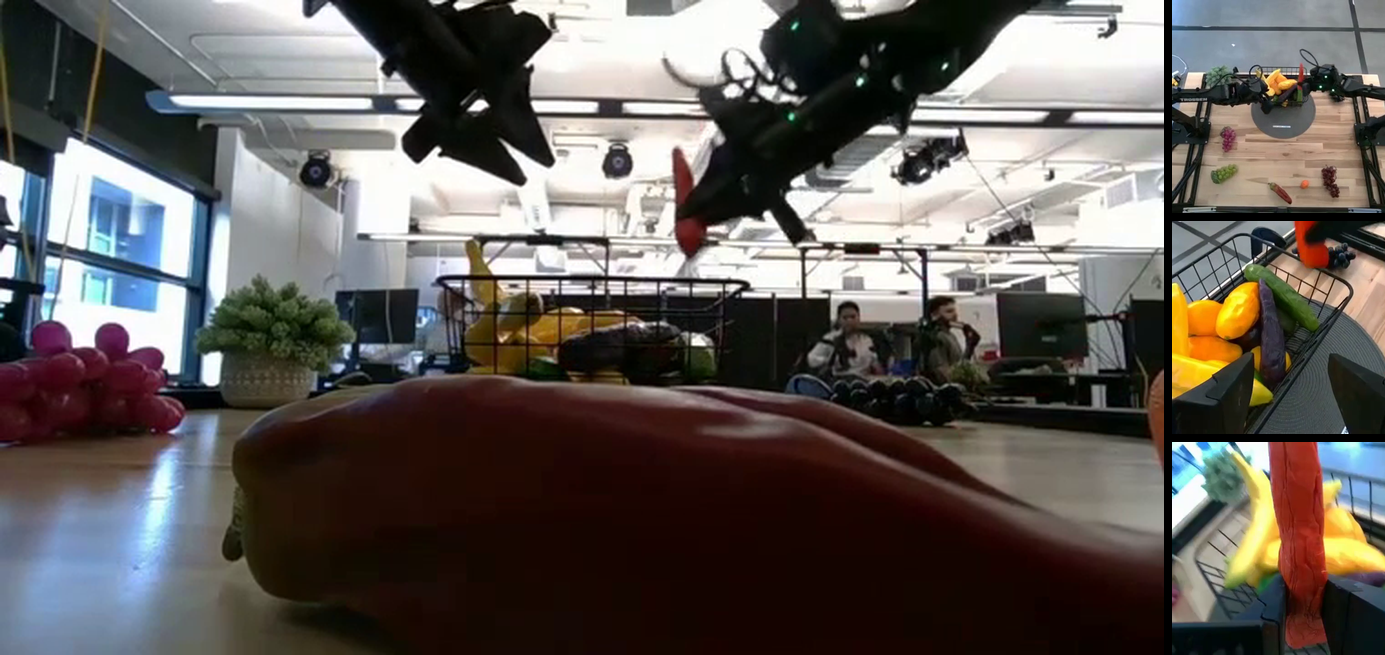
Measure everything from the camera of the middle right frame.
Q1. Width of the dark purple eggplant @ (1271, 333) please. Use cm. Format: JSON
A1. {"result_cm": 3.0}

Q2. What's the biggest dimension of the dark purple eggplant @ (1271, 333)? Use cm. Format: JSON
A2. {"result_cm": 14.3}

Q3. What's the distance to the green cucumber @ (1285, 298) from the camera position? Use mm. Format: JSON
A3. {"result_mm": 311}

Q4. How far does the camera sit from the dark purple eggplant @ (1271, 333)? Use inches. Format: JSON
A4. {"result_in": 10.4}

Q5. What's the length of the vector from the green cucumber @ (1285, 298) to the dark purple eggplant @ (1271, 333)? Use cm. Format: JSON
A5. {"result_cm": 7.6}

